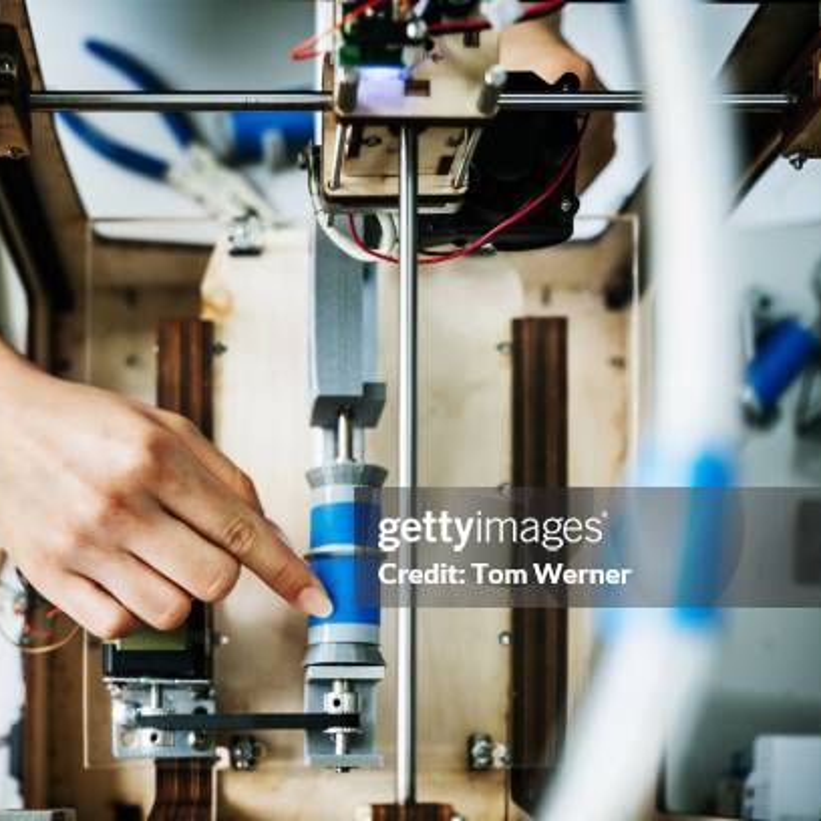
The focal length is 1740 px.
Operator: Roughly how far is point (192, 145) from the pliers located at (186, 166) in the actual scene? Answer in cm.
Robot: 1.3
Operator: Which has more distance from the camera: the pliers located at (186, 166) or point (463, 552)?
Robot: pliers located at (186, 166)
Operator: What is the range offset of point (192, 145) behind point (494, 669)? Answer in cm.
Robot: 25.2
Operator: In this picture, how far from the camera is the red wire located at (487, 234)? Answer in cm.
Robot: 64.3
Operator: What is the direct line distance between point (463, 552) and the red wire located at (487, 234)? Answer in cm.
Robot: 13.3
